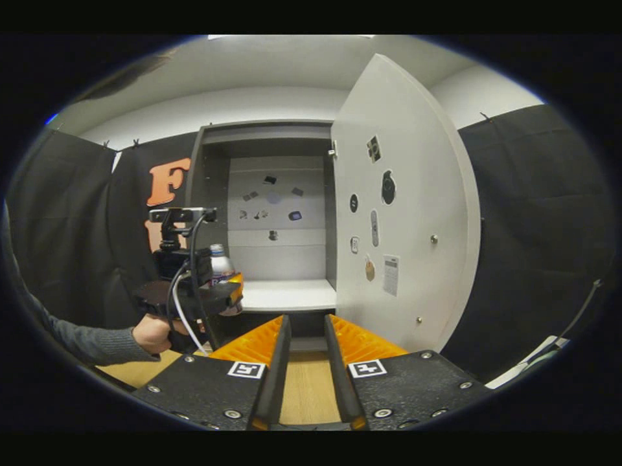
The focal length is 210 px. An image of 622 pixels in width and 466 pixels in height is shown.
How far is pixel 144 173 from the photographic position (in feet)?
2.608

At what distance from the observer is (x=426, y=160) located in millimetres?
172

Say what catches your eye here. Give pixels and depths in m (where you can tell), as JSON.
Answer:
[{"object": "cabinet door", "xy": [407, 194], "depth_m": 0.214}, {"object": "bottle", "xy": [220, 262]}]

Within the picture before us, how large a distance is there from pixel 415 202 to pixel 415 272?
86 mm

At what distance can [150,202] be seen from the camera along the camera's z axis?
2.639 ft

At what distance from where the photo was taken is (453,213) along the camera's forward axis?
0.467ft

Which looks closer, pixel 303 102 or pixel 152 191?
pixel 152 191

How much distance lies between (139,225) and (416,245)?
3.790ft

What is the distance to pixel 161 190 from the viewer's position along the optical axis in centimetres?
82.1

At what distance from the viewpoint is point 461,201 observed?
132mm

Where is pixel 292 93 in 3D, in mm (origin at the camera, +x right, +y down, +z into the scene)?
(-127, -1195, 1217)

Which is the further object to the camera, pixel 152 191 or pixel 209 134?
pixel 152 191

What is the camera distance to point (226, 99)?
1131 millimetres

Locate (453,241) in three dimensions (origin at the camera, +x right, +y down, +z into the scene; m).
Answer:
(0.120, 0.007, 0.144)

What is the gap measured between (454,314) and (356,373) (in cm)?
12.7

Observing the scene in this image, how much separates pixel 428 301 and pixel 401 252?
0.079 m

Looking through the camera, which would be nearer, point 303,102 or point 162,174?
point 162,174

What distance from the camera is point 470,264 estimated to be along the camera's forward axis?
123 mm
